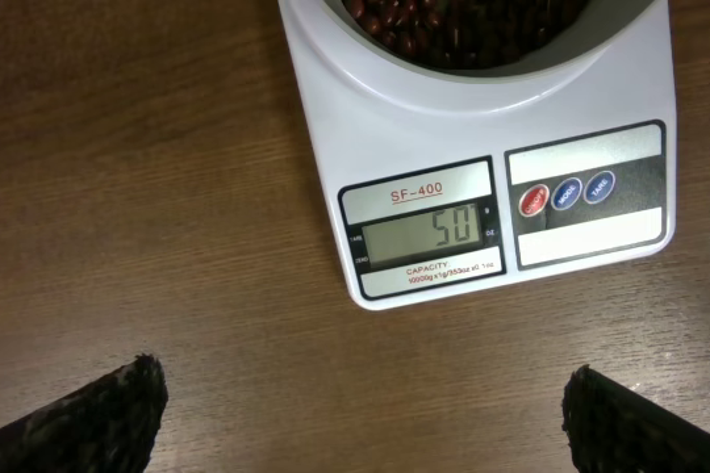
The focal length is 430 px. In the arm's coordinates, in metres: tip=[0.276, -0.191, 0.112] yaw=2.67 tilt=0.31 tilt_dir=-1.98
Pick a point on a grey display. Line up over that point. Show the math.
Grey display: pixel (438, 230)
Going straight down, the gripper lands at: (375, 276)
Offset right in the picture ≈ 0.028 m
Offset up in the picture ≈ 0.023 m
Picture right, in the arm's axes = (cos(yaw), sin(yaw)) = (cos(2.67), sin(2.67)) = (-0.891, 0.454)
Picture up, in the arm's axes = (-sin(yaw), cos(yaw)) = (-0.454, -0.891)
Move = offset right × picture right + offset up × picture up = 0.028 × (-0.891, 0.454) + 0.023 × (-0.454, -0.891) = (-0.035, -0.008) m
Target = tip + move = (0.276, -0.191) + (-0.035, -0.008) = (0.241, -0.199) m
Length of the move = √((-0.035)² + (-0.008)²) = 0.036 m
Lined up before moving (within 0.02 m)? 0.036 ≥ 0.02, so no
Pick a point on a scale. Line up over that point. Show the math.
Scale: pixel (496, 168)
Going straight down, the gripper lands at: (375, 276)
Offset right in the picture ≈ 0.051 m
Offset up in the picture ≈ 0.051 m
Picture right, in the arm's axes = (cos(yaw), sin(yaw)) = (cos(2.67), sin(2.67)) = (-0.891, 0.454)
Picture up, in the arm's axes = (-sin(yaw), cos(yaw)) = (-0.454, -0.891)
Move = offset right × picture right + offset up × picture up = 0.051 × (-0.891, 0.454) + 0.051 × (-0.454, -0.891) = (-0.069, -0.022) m
Target = tip + move = (0.276, -0.191) + (-0.069, -0.022) = (0.207, -0.213) m
Length of the move = √((-0.069)² + (-0.022)²) = 0.072 m
Lined up before moving (within 0.02 m)? 0.072 ≥ 0.02, so no
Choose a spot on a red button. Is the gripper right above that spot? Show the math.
Red button: pixel (537, 196)
Going straight down, the gripper lands at: (375, 276)
Offset right in the picture ≈ 0.071 m
Offset up in the picture ≈ 0.039 m
Picture right, in the arm's axes = (cos(yaw), sin(yaw)) = (cos(2.67), sin(2.67)) = (-0.891, 0.454)
Picture up, in the arm's axes = (-sin(yaw), cos(yaw)) = (-0.454, -0.891)
Move = offset right × picture right + offset up × picture up = 0.071 × (-0.891, 0.454) + 0.039 × (-0.454, -0.891) = (-0.081, -0.003) m
Target = tip + move = (0.276, -0.191) + (-0.081, -0.003) = (0.195, -0.194) m
Length of the move = √((-0.081)² + (-0.003)²) = 0.081 m
Lined up (within 0.02 m)? 0.081 ≥ 0.02, so no
